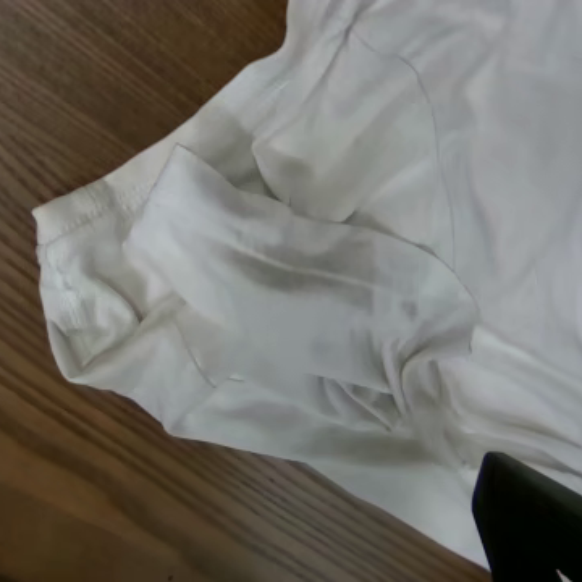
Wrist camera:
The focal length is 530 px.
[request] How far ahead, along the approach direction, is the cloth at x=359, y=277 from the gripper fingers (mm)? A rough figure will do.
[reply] 144 millimeters.
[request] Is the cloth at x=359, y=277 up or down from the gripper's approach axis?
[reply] Down.
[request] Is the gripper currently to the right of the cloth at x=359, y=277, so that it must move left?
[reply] No.
